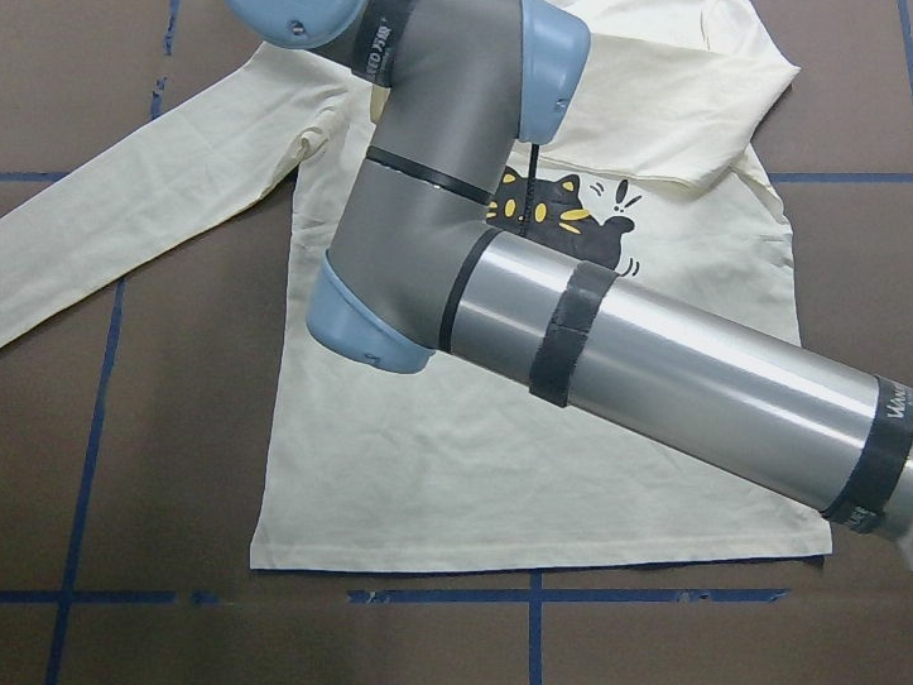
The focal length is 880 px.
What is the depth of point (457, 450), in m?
0.796
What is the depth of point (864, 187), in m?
0.899
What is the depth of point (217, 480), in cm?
78.9
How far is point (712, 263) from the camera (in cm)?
85.7
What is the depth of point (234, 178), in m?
0.893
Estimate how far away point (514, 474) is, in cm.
79.0
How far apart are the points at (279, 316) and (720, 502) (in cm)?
44.6
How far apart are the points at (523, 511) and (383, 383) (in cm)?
17.5
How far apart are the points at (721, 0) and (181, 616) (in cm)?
80.3
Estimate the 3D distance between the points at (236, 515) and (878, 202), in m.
0.680
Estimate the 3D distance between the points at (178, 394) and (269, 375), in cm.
8.5
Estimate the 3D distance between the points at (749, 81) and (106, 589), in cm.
76.2
